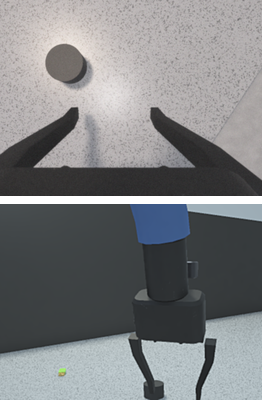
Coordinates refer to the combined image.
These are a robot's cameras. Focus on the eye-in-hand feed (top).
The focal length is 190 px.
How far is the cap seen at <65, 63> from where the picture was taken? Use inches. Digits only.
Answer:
6.6
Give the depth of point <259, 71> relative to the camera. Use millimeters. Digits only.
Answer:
199
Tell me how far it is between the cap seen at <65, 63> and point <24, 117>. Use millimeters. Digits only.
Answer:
73
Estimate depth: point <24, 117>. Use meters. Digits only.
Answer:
0.186
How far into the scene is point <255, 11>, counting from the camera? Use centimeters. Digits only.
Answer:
20.1
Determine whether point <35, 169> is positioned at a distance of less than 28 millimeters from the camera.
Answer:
No.
